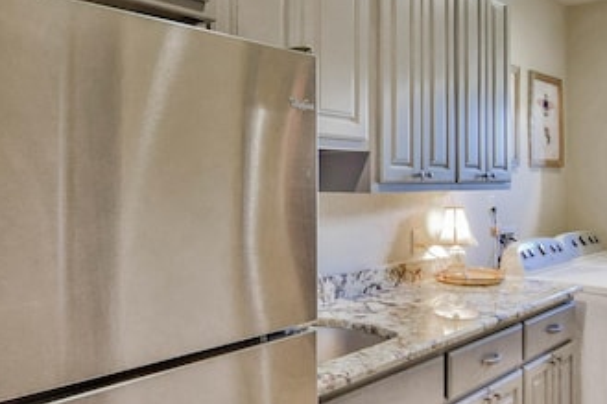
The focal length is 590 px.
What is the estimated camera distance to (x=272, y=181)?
1.16 meters

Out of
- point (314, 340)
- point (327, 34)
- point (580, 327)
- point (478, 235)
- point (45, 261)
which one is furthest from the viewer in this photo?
point (478, 235)

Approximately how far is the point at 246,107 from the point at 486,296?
1639 mm

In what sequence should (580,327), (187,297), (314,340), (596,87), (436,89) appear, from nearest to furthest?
(187,297) → (314,340) → (436,89) → (580,327) → (596,87)

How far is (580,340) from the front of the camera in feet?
8.73

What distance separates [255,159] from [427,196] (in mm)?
1907

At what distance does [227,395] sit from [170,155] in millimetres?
449

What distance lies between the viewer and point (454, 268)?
2700 mm

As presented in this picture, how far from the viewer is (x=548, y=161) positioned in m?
3.81

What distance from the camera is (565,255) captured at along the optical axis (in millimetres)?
3452

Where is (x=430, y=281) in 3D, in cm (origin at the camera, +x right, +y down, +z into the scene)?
(61, 37, 277)

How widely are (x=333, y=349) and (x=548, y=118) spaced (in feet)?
8.49

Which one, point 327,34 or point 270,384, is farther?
point 327,34

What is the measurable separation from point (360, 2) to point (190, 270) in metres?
1.21

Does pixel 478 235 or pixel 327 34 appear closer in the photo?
pixel 327 34

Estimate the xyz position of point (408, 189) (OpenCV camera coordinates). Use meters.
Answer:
(0.38, -0.05, 2.10)

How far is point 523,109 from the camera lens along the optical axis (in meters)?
3.59

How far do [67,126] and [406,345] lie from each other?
115 centimetres

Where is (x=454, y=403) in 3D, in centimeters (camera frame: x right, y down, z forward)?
(48, 63, 186)

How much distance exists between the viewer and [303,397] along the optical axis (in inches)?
48.8

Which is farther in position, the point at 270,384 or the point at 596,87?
the point at 596,87

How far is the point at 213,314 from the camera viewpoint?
3.55 ft

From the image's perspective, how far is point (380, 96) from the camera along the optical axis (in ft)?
6.50
